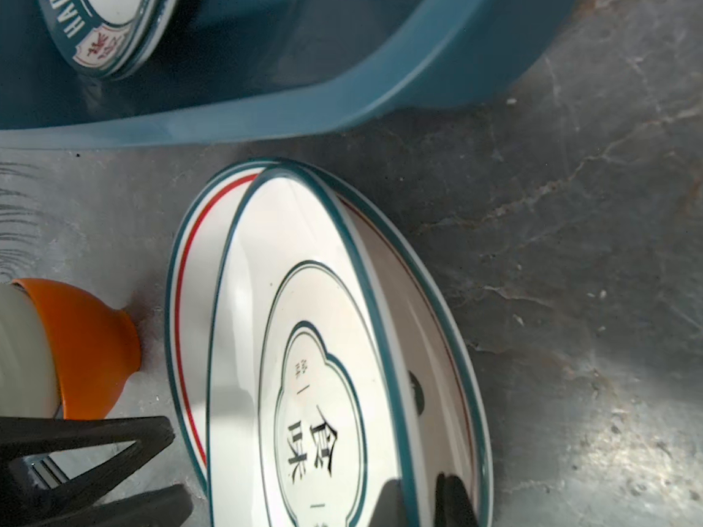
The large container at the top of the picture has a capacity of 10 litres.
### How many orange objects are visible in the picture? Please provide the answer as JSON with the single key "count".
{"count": 1}

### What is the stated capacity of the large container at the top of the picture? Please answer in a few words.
10 litres

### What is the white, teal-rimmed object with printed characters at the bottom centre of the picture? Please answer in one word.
Plate

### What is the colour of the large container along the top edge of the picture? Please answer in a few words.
Dull blue

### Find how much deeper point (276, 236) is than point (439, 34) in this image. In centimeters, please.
12.1 centimetres.

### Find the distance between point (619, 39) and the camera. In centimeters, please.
10.0 centimetres.

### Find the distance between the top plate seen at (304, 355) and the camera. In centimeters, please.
17.5 centimetres.

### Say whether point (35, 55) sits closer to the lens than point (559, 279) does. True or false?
False.

